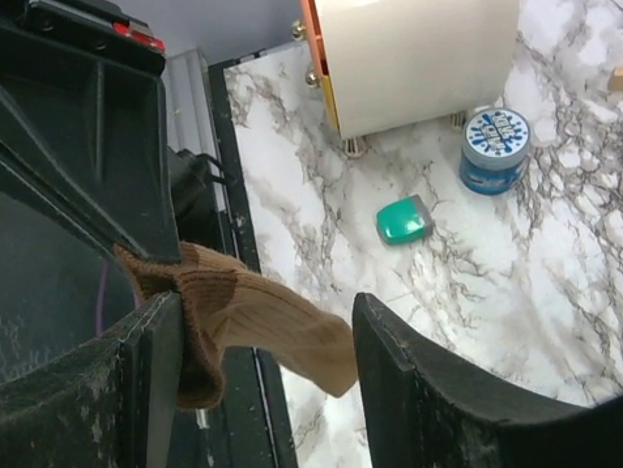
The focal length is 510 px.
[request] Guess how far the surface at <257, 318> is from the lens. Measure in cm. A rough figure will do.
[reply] 19
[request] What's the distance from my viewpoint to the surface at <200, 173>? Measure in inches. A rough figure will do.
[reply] 20
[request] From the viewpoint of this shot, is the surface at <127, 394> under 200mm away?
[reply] yes
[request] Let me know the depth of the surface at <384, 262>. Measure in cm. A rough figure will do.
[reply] 56
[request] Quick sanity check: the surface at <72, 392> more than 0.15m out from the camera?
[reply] no
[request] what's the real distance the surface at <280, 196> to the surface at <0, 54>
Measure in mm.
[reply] 460
